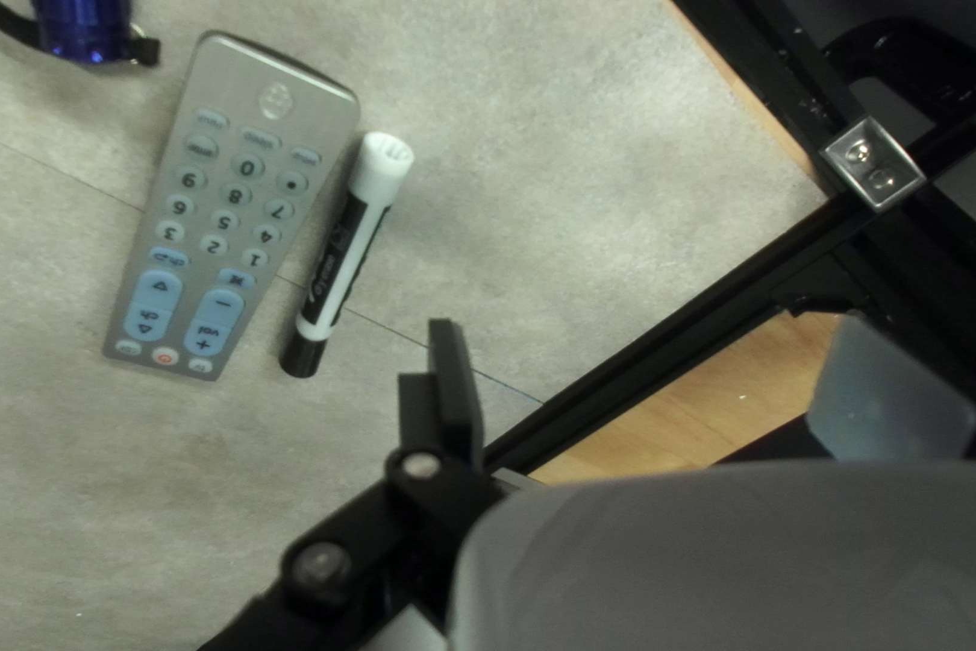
Q1. Jaw opening for the grey remote control, in cm? Roughly is fine.
A1. Maybe 5 cm.

Q2. How far back from the lens is the grey remote control, in cm? Roughly is fine.
A2. It's about 19 cm away.

Q3. How far is the grey remote control at <265, 118> from the marker at <385, 157>, in cm? Roughly is fine.
A3. Somewhere around 4 cm.

